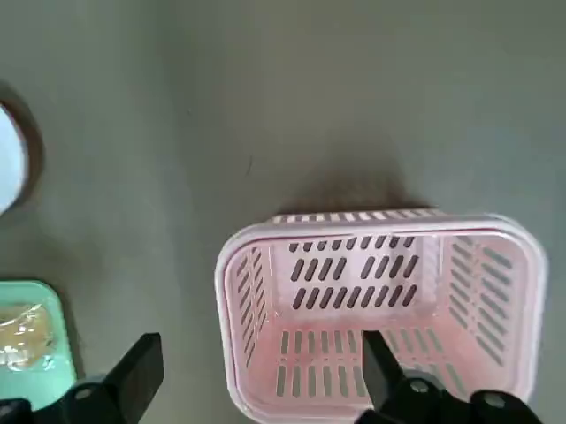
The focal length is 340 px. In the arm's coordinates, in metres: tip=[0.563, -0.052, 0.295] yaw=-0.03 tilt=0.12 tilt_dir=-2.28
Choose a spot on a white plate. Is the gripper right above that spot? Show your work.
White plate: at (12, 143)
Going straight down, the gripper lands at: (295, 209)
Error right in the picture ≈ -0.353 m
Error up in the picture ≈ 0.084 m
Picture right, in the arm's axes = (cos(yaw), sin(yaw)) = (cos(-0.03), sin(-0.03)) = (1.000, -0.030)
Picture up, in the arm's axes = (-sin(yaw), cos(yaw)) = (0.030, 1.000)
Move = error right · picture right + error up · picture up = -0.353 · (1.000, -0.030) + 0.084 · (0.030, 1.000) = (-0.350, 0.095) m
Goal = tip + move = (0.563, -0.052) + (-0.350, 0.095) = (0.213, 0.043) m
Length of the move = √((-0.350)² + 0.095²) = 0.363 m
Lined up (within 0.02 m)? 0.363 ≥ 0.02, so no
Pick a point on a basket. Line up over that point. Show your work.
Basket: at (451, 286)
Going straight down, the gripper lands at: (295, 209)
Error right in the picture ≈ 0.190 m
Error up in the picture ≈ -0.088 m
Picture right, in the arm's axes = (cos(yaw), sin(yaw)) = (cos(-0.03), sin(-0.03)) = (1.000, -0.030)
Picture up, in the arm's axes = (-sin(yaw), cos(yaw)) = (0.030, 1.000)
Move = error right · picture right + error up · picture up = 0.190 · (1.000, -0.030) + (-0.088) · (0.030, 1.000) = (0.187, -0.094) m
Goal = tip + move = (0.563, -0.052) + (0.187, -0.094) = (0.750, -0.146) m
Length of the move = √(0.187² + (-0.094)²) = 0.209 m
Lined up before the move (within 0.02 m)? 0.209 ≥ 0.02, so no
